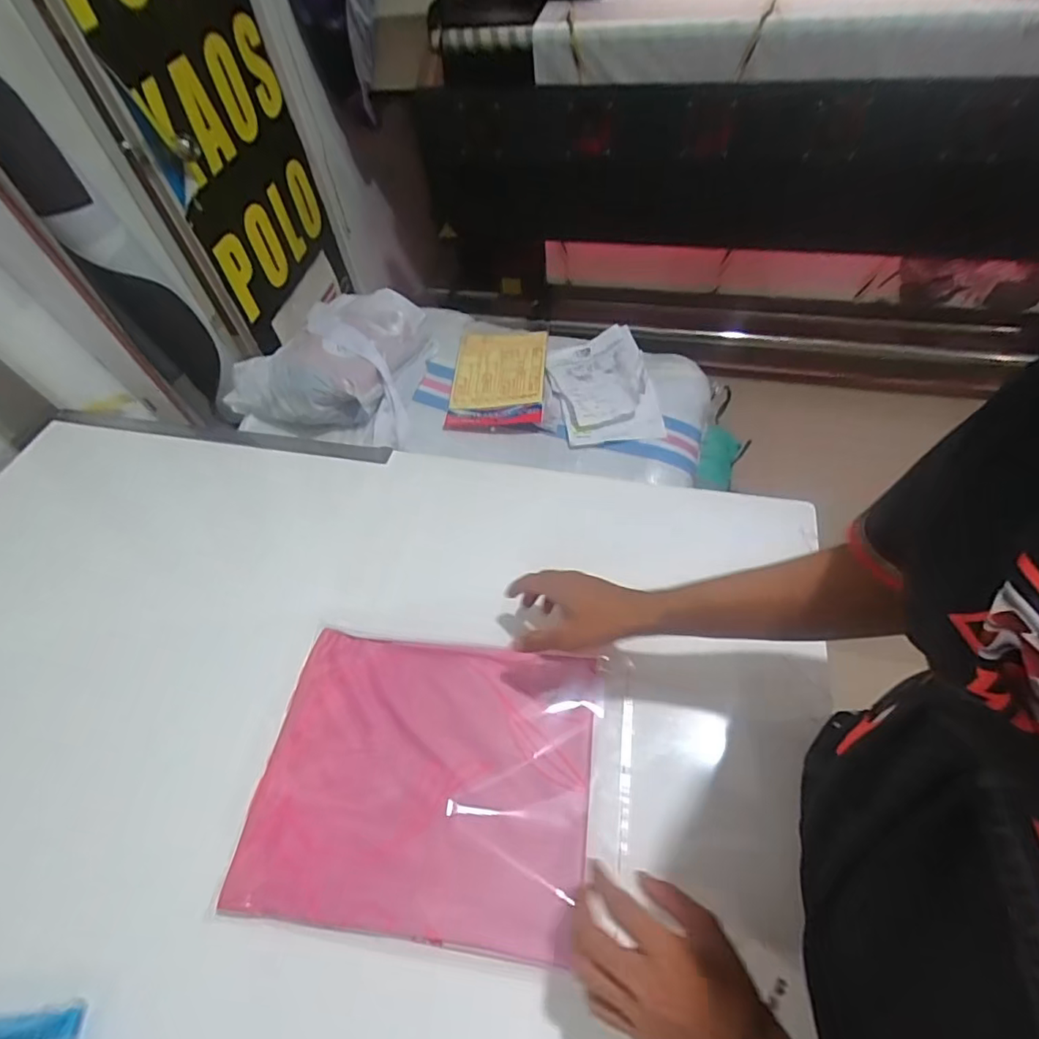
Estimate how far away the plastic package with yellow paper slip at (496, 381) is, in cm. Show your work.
Edges: (452, 381), (545, 381)
Physical size ≈ 16.6 cm
Apparent size = 545 − 452 = 93 px
Focal length ≈ 560 px
Depth = focal length × physical size / apparent size = 560 × 16.6 / 93 = 100.0 cm
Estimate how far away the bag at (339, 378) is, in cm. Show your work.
Edges: (233, 366), (408, 366)
Physical size ≈ 30.7 cm
Apparent size = 408 − 233 = 175 px
Depth = focal length × physical size / apparent size = 560 × 30.7 / 175 = 98.2 cm
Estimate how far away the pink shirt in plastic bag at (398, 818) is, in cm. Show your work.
Edges: (258, 781), (623, 840)
Physical size ≈ 36.4 cm
Apparent size = √((623 − 258)² + (840 − 781)²) = 370 px
Depth = focal length × physical size / apparent size = 560 × 36.4 / 370 = 55.1 cm
